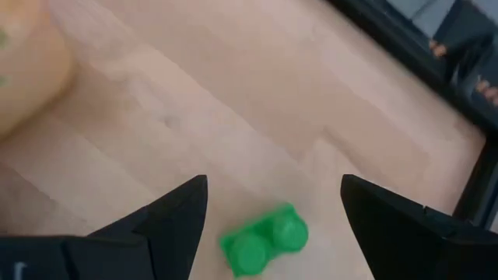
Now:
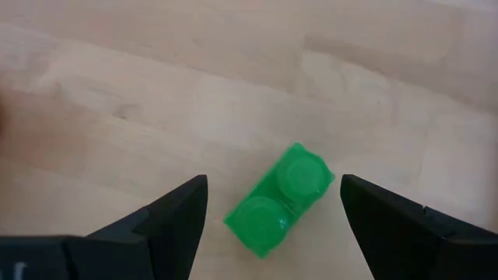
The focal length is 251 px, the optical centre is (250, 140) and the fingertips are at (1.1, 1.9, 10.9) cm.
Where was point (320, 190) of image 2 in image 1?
[298, 247]
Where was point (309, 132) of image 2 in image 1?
[301, 197]
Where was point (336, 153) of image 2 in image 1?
[318, 222]
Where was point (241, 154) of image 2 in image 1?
[247, 195]
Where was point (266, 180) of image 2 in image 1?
[263, 223]
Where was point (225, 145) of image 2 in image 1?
[237, 181]
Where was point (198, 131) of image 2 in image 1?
[220, 162]
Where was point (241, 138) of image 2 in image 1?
[249, 180]
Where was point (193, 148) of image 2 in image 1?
[209, 171]
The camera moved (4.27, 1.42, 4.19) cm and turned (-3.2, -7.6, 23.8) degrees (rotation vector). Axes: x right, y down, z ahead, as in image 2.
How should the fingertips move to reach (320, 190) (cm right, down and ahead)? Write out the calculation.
Same point in image 1: (298, 247)
Lens distortion: small
Corrected for the turn = (298, 247) rotated by (3.2, 7.6, -23.8) degrees = (369, 200)
Disparity in x = 369 − 320 = 49 px
Pixels from centre = 369 − 250 = 119 px
Depth = (focal length × move right − pixels from centre × move ahead) / disparity = (251 × 4.27 − 119 × 4.19) / 49 = (1071.77 − 498.61) / 49 = 573.16 / 49 = 11.7 cm
Right of the camera = (x − centre x) × depth / focal length = (320 − 250) × 11.7 / 251 = 3.3 cm
Down from the camera = (y − centre y) × depth / focal length = (190 − 140) × 11.7 / 251 = 2.3 cm
Offset = (right, down, depth) − fingertips = (3.3, 2.3, 11.7) − (1.1, 1.9, 10.9) = (2.2, 0.4, 0.8) cm
Between the fingers? maybe
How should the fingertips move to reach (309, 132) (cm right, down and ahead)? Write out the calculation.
Same point in image 1: (301, 197)
Lens distortion: small
Corrected for the turn = (301, 197) rotated by (3.2, 7.6, -23.8) degrees = (352, 152)
Disparity in x = 352 − 309 = 43 px
Pixels from centre = 352 − 250 = 102 px
Depth = (focal length × move right − pixels from centre × move ahead) / disparity = (251 × 4.27 − 102 × 4.19) / 43 = (1071.77 − 427.38) / 43 = 644.39 / 43 = 15.0 cm
Right of the camera = (x − centre x) × depth / focal length = (309 − 250) × 15.0 / 251 = 3.5 cm
Down from the camera = (y − centre y) × depth / focal length = (132 − 140) × 15.0 / 251 = -0.5 cm
Offset = (right, down, depth) − fingertips = (3.5, -0.5, 15.0) − (1.1, 1.9, 10.9) = (2.4, -2.4, 4.1) cm
Between the fingers? no
